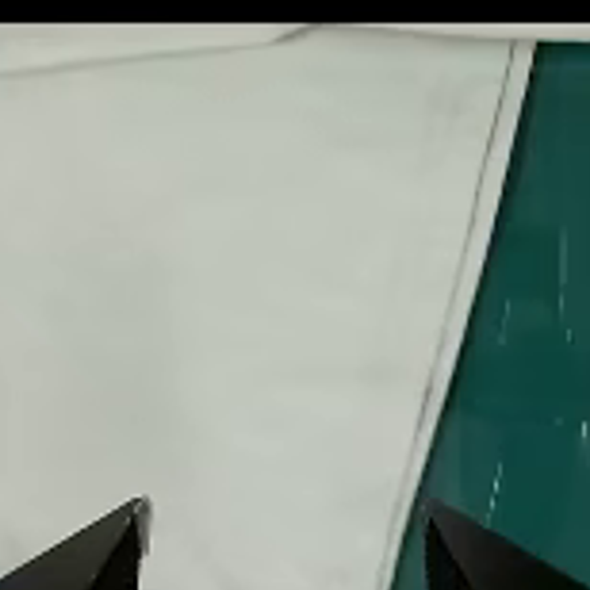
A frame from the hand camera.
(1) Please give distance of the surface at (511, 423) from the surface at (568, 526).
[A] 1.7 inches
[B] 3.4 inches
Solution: A
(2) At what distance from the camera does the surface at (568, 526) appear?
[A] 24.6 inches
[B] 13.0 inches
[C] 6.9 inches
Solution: B
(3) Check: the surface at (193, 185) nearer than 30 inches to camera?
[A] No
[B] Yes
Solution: B
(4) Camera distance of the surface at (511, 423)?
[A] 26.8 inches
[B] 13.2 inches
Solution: B
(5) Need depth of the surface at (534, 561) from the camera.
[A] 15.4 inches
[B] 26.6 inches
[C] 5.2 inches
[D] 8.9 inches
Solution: C
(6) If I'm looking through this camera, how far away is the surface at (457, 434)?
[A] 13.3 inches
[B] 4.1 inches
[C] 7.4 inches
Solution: A
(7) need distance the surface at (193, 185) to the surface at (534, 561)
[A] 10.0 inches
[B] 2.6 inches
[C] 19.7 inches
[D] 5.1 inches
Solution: A
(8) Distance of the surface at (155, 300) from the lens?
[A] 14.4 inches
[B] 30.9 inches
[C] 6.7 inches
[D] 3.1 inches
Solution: A
